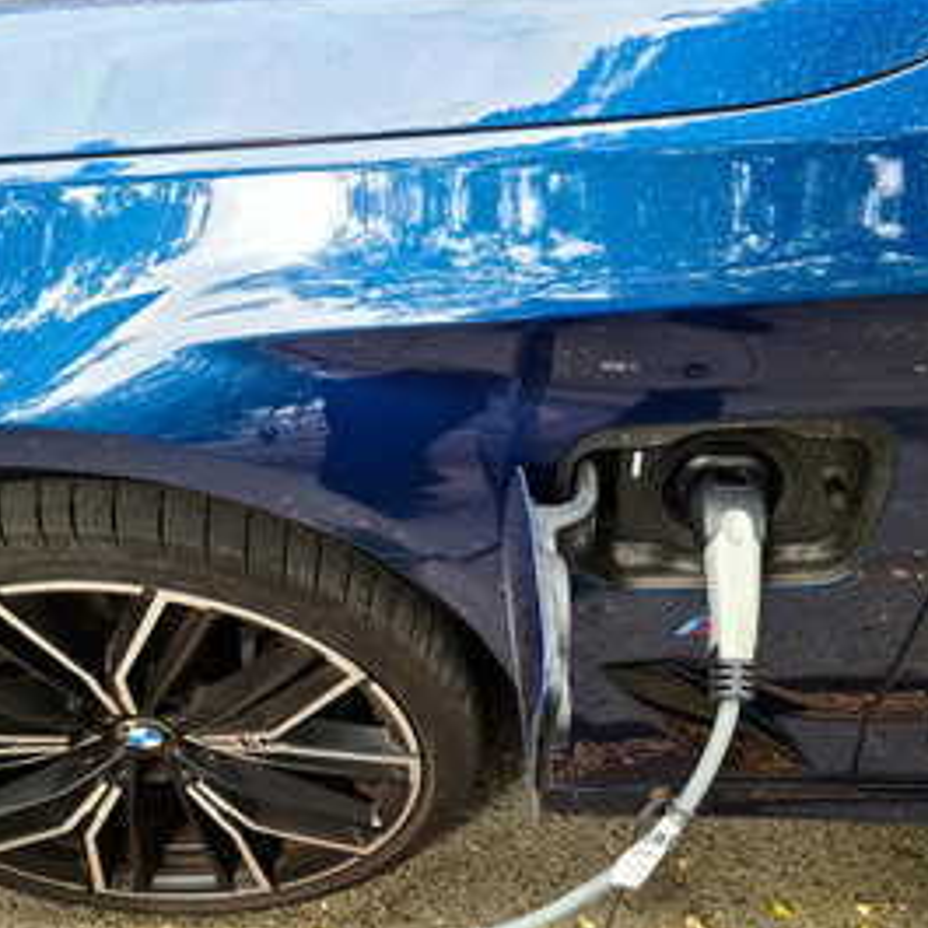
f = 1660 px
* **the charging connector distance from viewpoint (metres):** 1.31
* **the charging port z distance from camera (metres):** 1.33
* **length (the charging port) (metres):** 0.27
